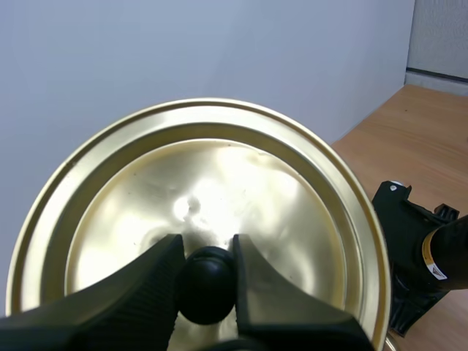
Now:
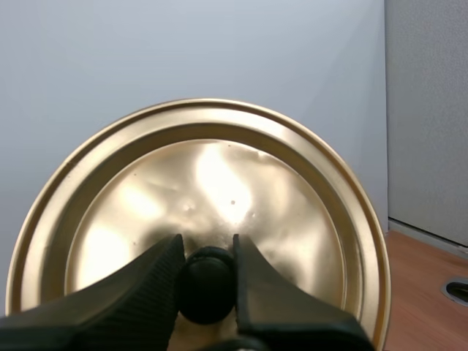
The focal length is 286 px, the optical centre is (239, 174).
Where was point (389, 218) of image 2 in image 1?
[407, 69]
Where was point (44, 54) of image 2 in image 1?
out of view
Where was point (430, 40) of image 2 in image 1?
out of view
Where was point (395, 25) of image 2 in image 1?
out of view
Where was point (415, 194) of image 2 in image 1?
[447, 25]
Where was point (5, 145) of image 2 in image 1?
out of view
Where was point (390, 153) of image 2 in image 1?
out of view
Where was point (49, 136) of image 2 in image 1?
out of view
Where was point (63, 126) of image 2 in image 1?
out of view
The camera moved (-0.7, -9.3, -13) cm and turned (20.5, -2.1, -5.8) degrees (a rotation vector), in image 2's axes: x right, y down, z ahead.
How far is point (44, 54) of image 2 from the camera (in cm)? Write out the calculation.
Match in image 1: out of view, so can't triangulate
Depth ≈ 35.2 cm
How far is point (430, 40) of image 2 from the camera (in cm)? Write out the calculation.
Match in image 1: out of view, so can't triangulate
Depth ≈ 58.7 cm
